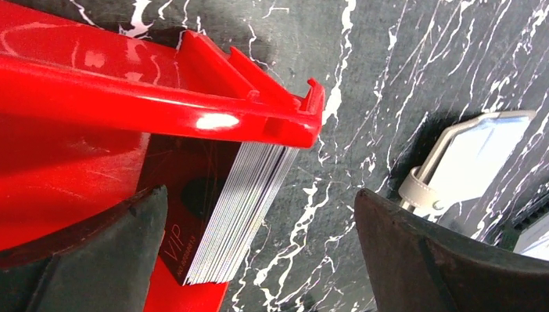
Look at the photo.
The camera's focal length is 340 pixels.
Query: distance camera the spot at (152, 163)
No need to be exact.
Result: 0.17m
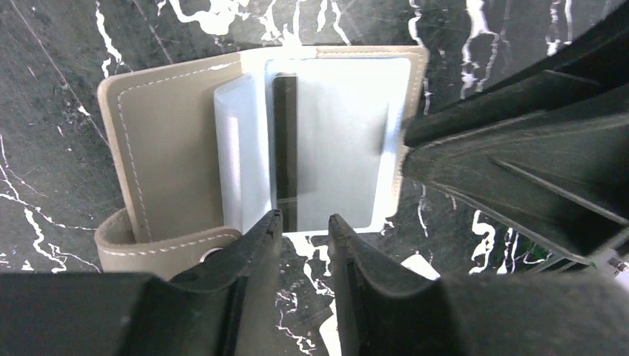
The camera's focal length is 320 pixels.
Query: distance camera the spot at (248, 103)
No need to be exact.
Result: 0.13m
